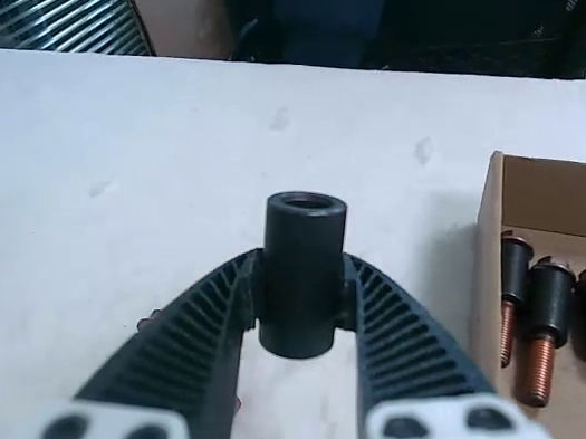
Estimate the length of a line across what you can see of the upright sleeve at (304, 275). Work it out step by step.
Physical span ~ 1.9 cm
Edge pixels: (265, 273), (342, 277)
Span in pixels = sqrt((342 - 265)**2 + (277 - 273)**2) = 77 px
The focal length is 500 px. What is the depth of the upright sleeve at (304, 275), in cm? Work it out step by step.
Depth = focal length * physical span / span in pixels = 500 * 1.9 / 77 = 12.3 cm
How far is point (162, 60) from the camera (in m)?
0.475
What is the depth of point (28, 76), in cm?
46.1
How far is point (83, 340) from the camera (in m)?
0.240
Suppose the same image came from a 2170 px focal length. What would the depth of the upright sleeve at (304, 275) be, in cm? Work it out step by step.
Depth = focal length * physical span / span in pixels = 2170 * 1.9 / 77 = 53.5 cm
